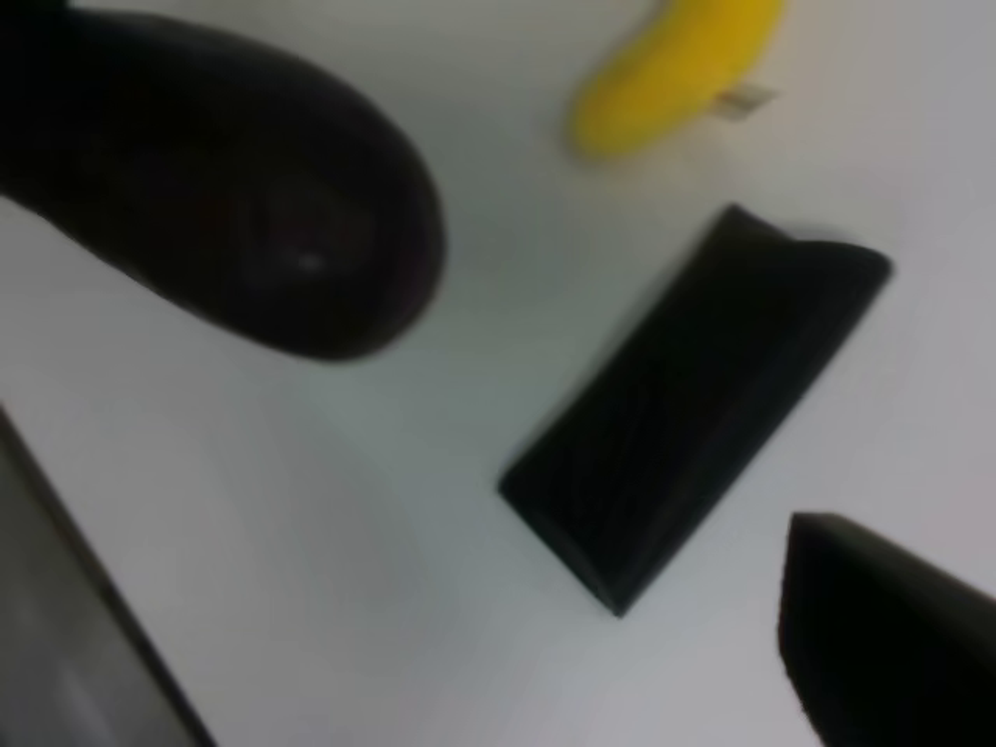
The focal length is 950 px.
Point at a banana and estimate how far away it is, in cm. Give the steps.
Location: (701, 45)
Edges: (642, 33), (710, 103)
Size in the image = √((710 - 642)² + (103 - 33)²) = 98 px
Actual size ≈ 4.2 cm
Distance = focal length · actual size / size in the image = 950 · 4.2 / 98 = 40.7 cm
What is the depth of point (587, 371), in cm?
39.1
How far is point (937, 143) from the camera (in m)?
0.393
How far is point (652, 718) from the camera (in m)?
0.362
